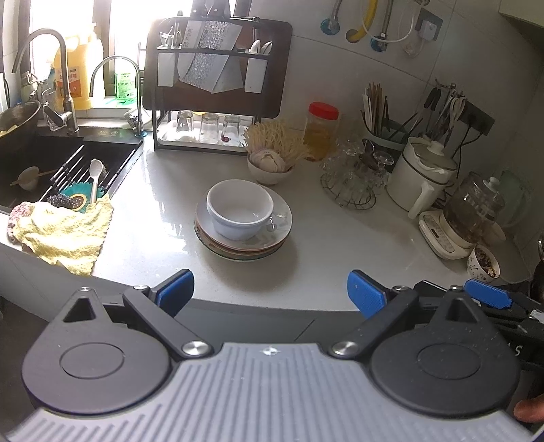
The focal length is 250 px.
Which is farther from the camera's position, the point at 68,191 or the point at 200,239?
the point at 68,191

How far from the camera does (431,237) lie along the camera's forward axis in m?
0.58

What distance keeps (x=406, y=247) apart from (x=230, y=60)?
0.64 metres

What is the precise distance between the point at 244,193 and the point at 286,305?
226mm

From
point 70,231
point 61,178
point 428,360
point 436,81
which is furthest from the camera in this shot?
point 436,81

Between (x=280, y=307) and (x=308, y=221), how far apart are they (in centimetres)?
23.1

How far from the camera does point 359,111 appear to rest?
754 mm

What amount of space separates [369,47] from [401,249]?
592 millimetres

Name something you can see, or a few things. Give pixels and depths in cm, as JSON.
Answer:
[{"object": "plates", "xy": [242, 244], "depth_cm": 43.2}, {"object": "bowl", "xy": [239, 208], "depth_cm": 50.1}]

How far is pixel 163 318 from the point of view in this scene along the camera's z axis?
0.237ft

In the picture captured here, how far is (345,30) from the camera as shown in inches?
22.71

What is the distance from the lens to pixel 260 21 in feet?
1.79

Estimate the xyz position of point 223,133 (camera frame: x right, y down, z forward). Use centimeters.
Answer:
(-14.6, -24.0, 72.4)

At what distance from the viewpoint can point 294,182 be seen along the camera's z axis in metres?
0.68

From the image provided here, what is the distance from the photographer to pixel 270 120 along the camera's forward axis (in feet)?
2.57

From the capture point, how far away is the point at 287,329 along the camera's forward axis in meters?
0.42

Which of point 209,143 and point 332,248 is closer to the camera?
point 332,248

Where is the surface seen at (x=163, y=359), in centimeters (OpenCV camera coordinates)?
(-2.7, 3.6, 5.2)
